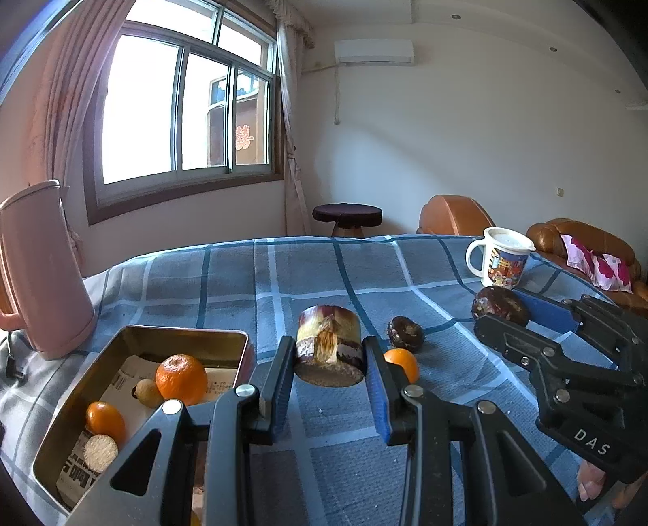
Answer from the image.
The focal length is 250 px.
| farther one between the spot at (183, 322) and the spot at (391, 80) | the spot at (391, 80) |
| the white cartoon mug at (502, 263)–the spot at (299, 157) distance | 2524 millimetres |
| depth at the spot at (165, 132) | 1019 millimetres |
| the dark stool camera distance | 2019 millimetres |
